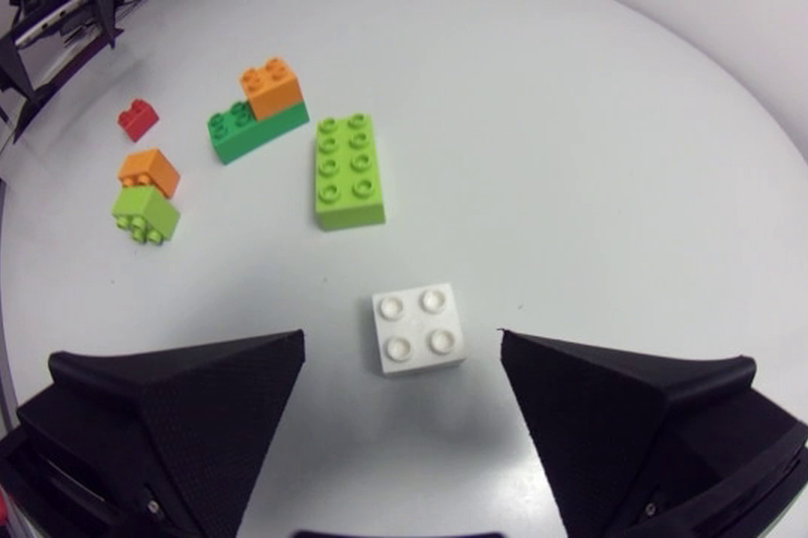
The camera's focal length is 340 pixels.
the white brick distance from viewpoint:
12.6 cm
the white brick grasp width:
3.2 cm
